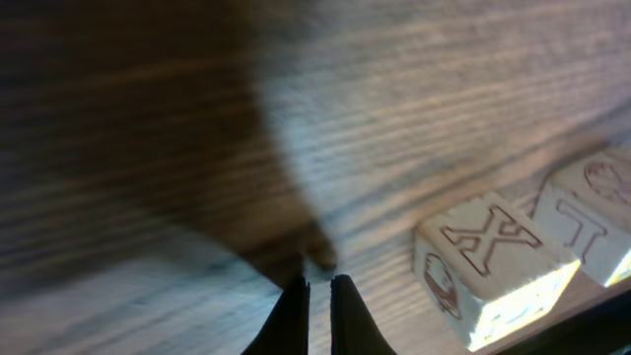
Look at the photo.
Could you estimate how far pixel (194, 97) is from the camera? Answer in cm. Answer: approx. 5.5 centimetres
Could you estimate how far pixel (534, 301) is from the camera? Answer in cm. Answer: approx. 8.8 centimetres
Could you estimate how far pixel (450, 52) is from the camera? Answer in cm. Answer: approx. 6.7 centimetres
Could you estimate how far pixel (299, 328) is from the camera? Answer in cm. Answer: approx. 6.6 centimetres
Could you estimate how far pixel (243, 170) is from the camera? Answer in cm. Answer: approx. 6.7 centimetres
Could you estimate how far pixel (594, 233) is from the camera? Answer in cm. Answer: approx. 10.0 centimetres
